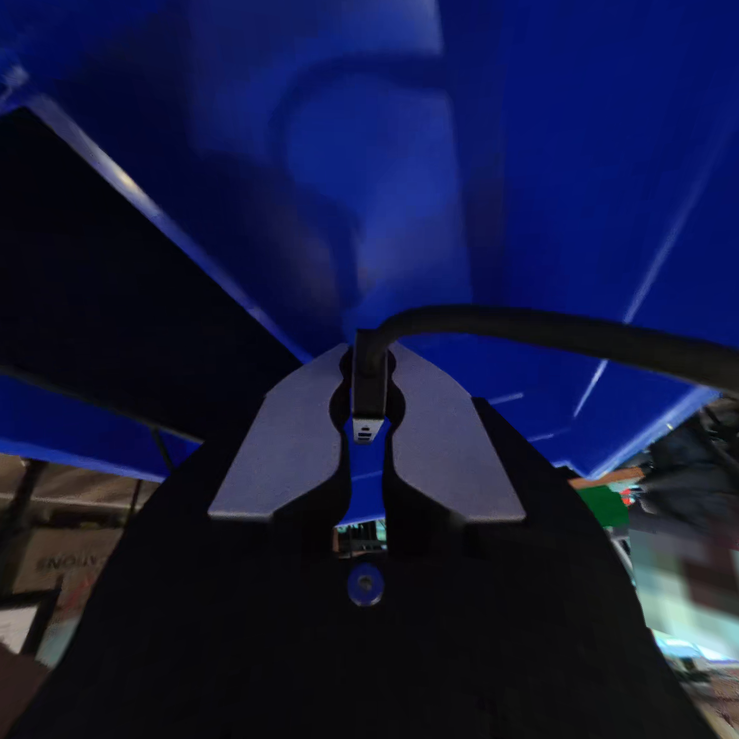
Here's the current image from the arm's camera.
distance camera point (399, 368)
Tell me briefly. The range from the camera to point (399, 368) is 10.8 centimeters.
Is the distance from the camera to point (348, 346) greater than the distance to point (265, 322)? no
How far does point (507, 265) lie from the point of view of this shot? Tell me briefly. Point (507, 265) lies at roughly 15.7 centimeters from the camera.
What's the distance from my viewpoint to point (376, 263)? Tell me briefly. The z-distance from the camera to point (376, 263) is 15.3 centimeters.
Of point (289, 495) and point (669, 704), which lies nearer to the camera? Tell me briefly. Of point (289, 495) and point (669, 704), the lower depth value goes to point (669, 704).
